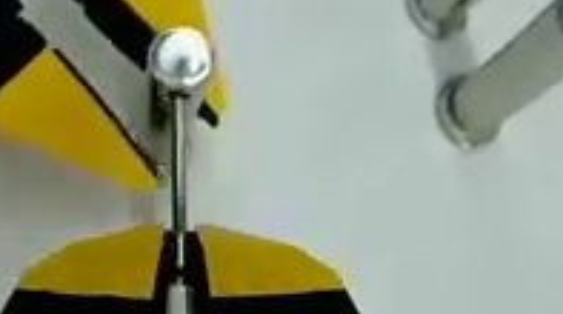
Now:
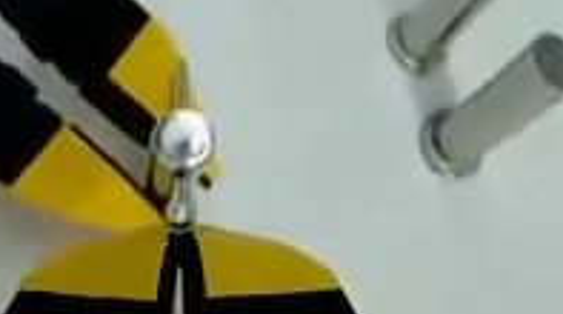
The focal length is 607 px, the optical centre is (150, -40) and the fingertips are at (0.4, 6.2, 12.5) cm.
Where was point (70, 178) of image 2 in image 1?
[49, 106]
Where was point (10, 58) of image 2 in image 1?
out of view
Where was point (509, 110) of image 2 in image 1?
[529, 75]
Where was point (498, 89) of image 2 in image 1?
[517, 52]
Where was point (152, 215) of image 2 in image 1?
[145, 177]
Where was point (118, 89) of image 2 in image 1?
[122, 3]
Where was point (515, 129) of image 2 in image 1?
[535, 95]
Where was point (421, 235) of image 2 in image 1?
[432, 206]
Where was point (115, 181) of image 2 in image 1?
[102, 122]
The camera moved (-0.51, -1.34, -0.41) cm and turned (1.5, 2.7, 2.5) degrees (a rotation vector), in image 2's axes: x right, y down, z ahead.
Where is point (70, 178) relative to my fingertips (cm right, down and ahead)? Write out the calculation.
Same point in image 1: (49, 106)
Lens distortion: too large to triangulate
Depth ≈ 13.2 cm
Right of the camera ≈ -1.8 cm
Down from the camera ≈ 5.0 cm
Offset = (right, down, depth) - fingertips = (-1.8, 5.0, 13.2) - (0.4, 6.2, 12.5) = (-2.2, -1.2, 0.7) cm
Would closing now pinch that exact spot? maybe
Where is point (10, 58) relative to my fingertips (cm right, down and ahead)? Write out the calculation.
Same point in image 1: out of view, so can't triangulate
Depth ≈ 19.9 cm
Right of the camera = (x - centre x) * depth / focal length = (10 - 150) * 19.9 / 607 = -4.6 cm
Down from the camera = (y - centre y) * depth / focal length = (58 - (-40)) * 19.9 / 607 = 3.2 cm
Offset = (right, down, depth) - fingertips = (-4.6, 3.2, 19.9) - (0.4, 6.2, 12.5) = (-5.0, -3.0, 7.4) cm
Would closing now pinch that exact spot? no
